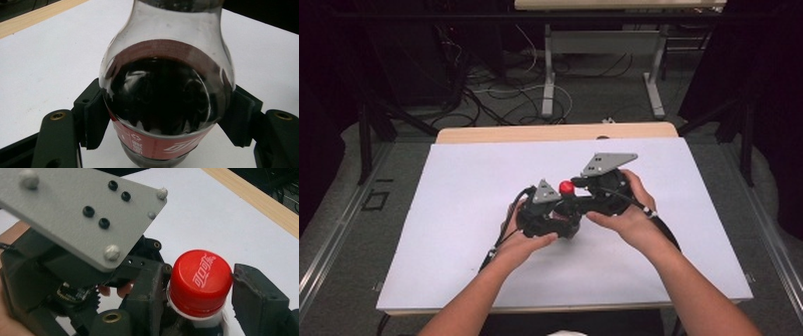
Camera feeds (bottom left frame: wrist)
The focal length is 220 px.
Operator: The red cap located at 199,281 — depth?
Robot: 10.3cm.
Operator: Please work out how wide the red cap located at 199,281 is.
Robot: 2.9cm.
